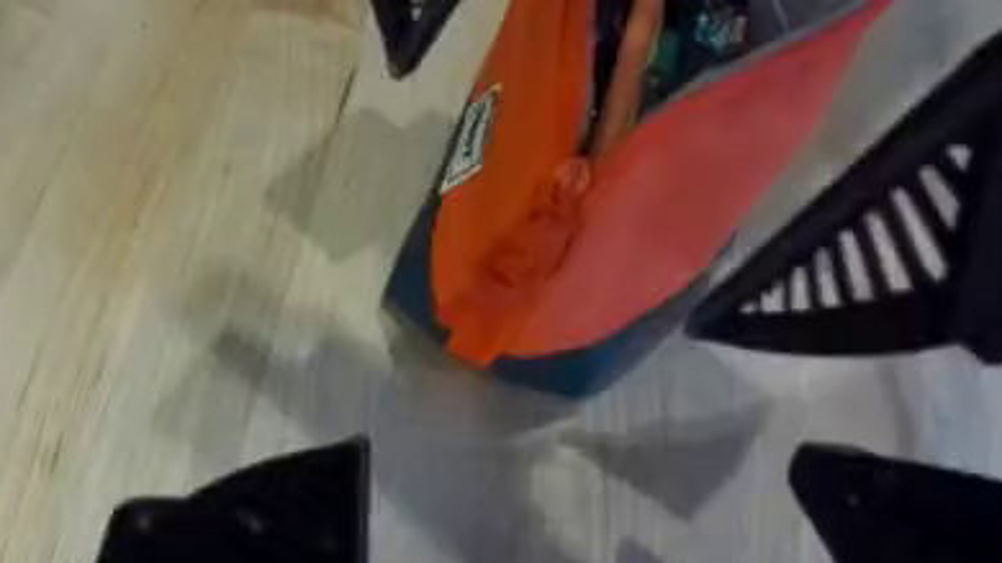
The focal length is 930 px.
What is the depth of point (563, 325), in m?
0.277
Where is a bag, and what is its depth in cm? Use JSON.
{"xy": [566, 240], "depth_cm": 25.1}
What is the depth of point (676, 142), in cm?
25.0
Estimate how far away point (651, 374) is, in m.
0.324
